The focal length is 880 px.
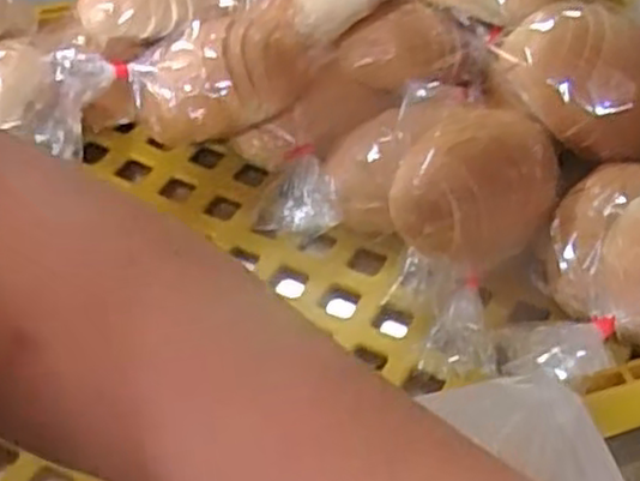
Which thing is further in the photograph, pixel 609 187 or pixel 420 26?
pixel 420 26

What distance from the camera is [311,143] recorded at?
64.8 centimetres

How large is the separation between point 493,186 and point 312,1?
0.175 metres

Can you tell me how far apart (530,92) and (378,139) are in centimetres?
10.8

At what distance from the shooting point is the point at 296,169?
63.1 cm

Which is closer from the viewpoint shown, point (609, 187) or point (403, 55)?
point (609, 187)

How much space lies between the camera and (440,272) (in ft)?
1.883

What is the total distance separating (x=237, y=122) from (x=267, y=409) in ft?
1.411

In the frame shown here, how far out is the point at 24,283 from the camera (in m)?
0.226

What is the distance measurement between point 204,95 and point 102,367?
40.5cm

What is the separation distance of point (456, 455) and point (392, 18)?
0.458 metres

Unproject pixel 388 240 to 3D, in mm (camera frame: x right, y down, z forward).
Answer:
(48, 0, 609)

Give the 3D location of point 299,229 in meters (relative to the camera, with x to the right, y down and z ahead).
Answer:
(-0.014, -0.007, 0.608)

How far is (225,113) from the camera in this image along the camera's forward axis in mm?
619

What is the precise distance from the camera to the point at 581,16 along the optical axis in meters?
0.566

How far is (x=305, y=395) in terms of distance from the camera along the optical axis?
0.218m

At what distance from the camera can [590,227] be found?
0.533 metres

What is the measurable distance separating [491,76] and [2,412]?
43.8 centimetres

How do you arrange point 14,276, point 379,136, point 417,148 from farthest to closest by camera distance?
1. point 379,136
2. point 417,148
3. point 14,276

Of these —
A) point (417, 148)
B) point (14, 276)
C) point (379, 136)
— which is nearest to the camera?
point (14, 276)

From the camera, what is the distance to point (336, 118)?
0.654m

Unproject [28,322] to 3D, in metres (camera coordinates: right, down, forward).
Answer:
(-0.073, 0.021, 0.225)

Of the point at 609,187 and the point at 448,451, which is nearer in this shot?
the point at 448,451
